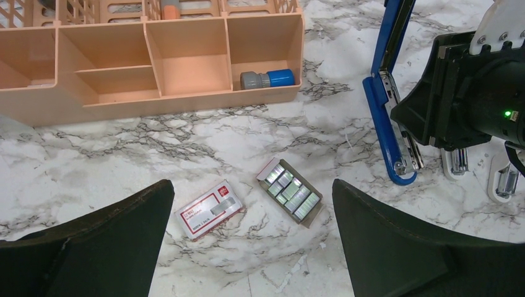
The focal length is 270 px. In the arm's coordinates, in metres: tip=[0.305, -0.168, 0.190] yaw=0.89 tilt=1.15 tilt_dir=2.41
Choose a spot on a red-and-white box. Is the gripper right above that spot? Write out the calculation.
Red-and-white box: pixel (213, 207)
Going straight down, the gripper lands at: (241, 207)
Gap right in the image: about -0.031 m
Gap up in the image: about 0.000 m
Image right, in the arm's axes = (cos(yaw), sin(yaw)) = (cos(0.89), sin(0.89)) = (0.629, 0.777)
Image up, in the arm's axes = (-sin(yaw), cos(yaw)) = (-0.777, 0.629)
Move = gap right * image right + gap up * image up = -0.031 * (0.629, 0.777) + 0.000 * (-0.777, 0.629) = (-0.019, -0.024) m
Target = tip + move = (0.305, -0.168) + (-0.019, -0.024) = (0.286, -0.192) m
Distance to move = sqrt((-0.019)^2 + (-0.024)^2) = 0.031 m
Lined up (within 0.02 m)? 0.031 >= 0.02, so no
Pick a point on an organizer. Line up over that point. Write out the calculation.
Organizer: pixel (101, 62)
Going straight down, the gripper lands at: (241, 207)
Gap right in the image: about -0.168 m
Gap up in the image: about 0.164 m
Image right, in the arm's axes = (cos(yaw), sin(yaw)) = (cos(0.89), sin(0.89)) = (0.629, 0.777)
Image up, in the arm's axes = (-sin(yaw), cos(yaw)) = (-0.777, 0.629)
Move = gap right * image right + gap up * image up = -0.168 * (0.629, 0.777) + 0.164 * (-0.777, 0.629) = (-0.233, -0.027) m
Target = tip + move = (0.305, -0.168) + (-0.233, -0.027) = (0.072, -0.195) m
Distance to move = sqrt((-0.233)^2 + (-0.027)^2) = 0.235 m
Already lined up (within 0.02 m)? 0.235 >= 0.02, so no
